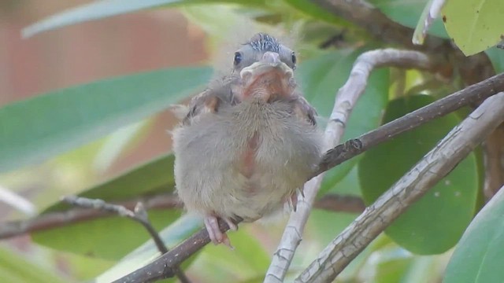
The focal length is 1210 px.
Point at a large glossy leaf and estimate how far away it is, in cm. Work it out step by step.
Pixel: (440, 200)
Opposite edges: (394, 100), (443, 251)
Size in the image = √((443 - 394)² + (251 - 100)²) = 159 px
Actual size ≈ 6.0 cm
Depth = focal length · actual size / size in the image = 1210 · 6.0 / 159 = 45.7 cm
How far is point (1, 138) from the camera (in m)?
0.474
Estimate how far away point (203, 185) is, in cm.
39.6
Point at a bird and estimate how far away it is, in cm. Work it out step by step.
Pixel: (246, 140)
Opposite edges: (211, 240), (280, 44)
Size in the image = √((280 - 211)² + (240 - 44)²) = 208 px
Actual size ≈ 6.8 cm
Depth = focal length · actual size / size in the image = 1210 · 6.8 / 208 = 39.6 cm
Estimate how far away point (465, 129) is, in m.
0.376
